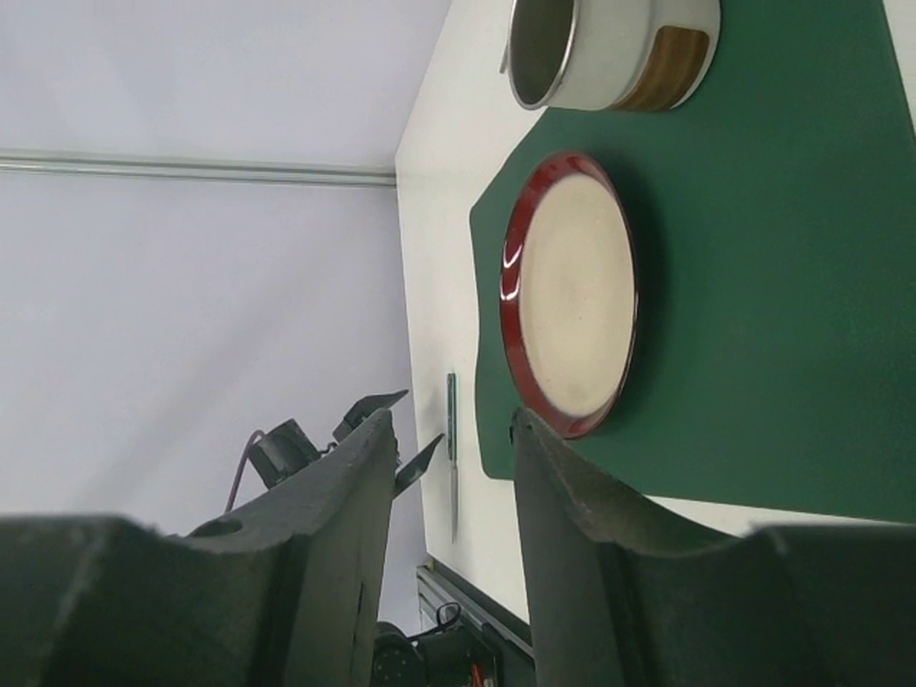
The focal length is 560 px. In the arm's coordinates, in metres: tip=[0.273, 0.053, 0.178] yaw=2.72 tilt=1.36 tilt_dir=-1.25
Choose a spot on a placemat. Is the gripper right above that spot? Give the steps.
Placemat: pixel (767, 192)
Going straight down, the gripper lands at: (898, 388)
Gap right in the image ≈ -0.059 m
Gap up in the image ≈ 0.080 m
Image right, in the arm's axes = (cos(yaw), sin(yaw)) = (cos(2.72), sin(2.72)) = (-0.912, 0.409)
Image up, in the arm's axes = (-sin(yaw), cos(yaw)) = (-0.409, -0.912)
Move = gap right × image right + gap up × image up = -0.059 × (-0.912, 0.409) + 0.080 × (-0.409, -0.912) = (0.021, -0.097) m
Target = tip + move = (0.273, 0.053) + (0.021, -0.097) = (0.294, -0.044) m
Distance to move = √(0.021² + (-0.097)²) = 0.099 m
Lined up (within 0.02 m)? 0.099 ≥ 0.02, so no
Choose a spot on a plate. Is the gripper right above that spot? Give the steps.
Plate: pixel (567, 278)
Going straight down, the gripper lands at: (898, 388)
Gap right in the image ≈ -0.225 m
Gap up in the image ≈ 0.049 m
Image right, in the arm's axes = (cos(yaw), sin(yaw)) = (cos(2.72), sin(2.72)) = (-0.912, 0.409)
Image up, in the arm's axes = (-sin(yaw), cos(yaw)) = (-0.409, -0.912)
Move = gap right × image right + gap up × image up = -0.225 × (-0.912, 0.409) + 0.049 × (-0.409, -0.912) = (0.185, -0.137) m
Target = tip + move = (0.273, 0.053) + (0.185, -0.137) = (0.458, -0.084) m
Distance to move = √(0.185² + (-0.137)²) = 0.230 m
Lined up (within 0.02 m)? 0.230 ≥ 0.02, so no
